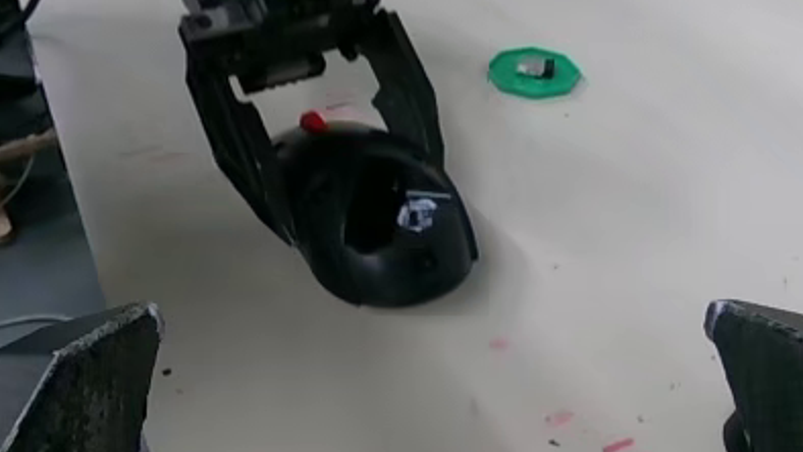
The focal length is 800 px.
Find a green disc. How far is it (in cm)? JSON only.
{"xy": [532, 74], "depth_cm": 39.6}
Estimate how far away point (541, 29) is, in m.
0.45
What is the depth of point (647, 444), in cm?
24.6
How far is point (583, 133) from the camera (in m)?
0.37
